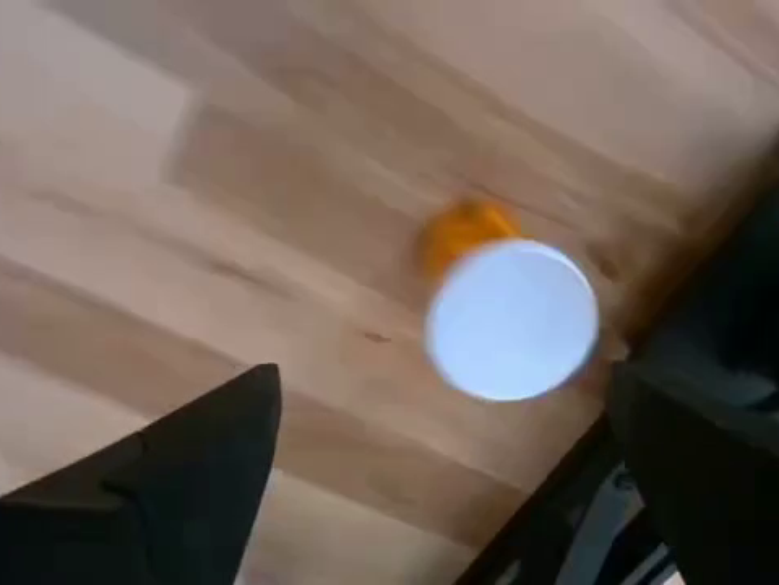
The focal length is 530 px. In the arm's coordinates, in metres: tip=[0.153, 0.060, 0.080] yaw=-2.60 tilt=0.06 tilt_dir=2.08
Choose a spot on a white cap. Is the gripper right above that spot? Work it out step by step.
White cap: pixel (512, 316)
Spot straight below the gripper: (443, 310)
Error right in the image ≈ 0.018 m
Error up in the image ≈ -0.003 m
Image right, in the arm's axes = (cos(yaw), sin(yaw)) = (cos(-2.60), sin(-2.60)) = (-0.857, -0.516)
Image up, in the arm's axes = (-sin(yaw), cos(yaw)) = (0.516, -0.857)
Move = error right · image right + error up · image up = 0.018 · (-0.857, -0.516) + (-0.003) · (0.516, -0.857) = (-0.017, -0.007) m
Goal = tip + move = (0.153, 0.060) + (-0.017, -0.007) = (0.136, 0.053) m
Distance to move = √((-0.017)² + (-0.007)²) = 0.018 m
Lined up (within 0.02 m)? 0.018 < 0.02, so yes
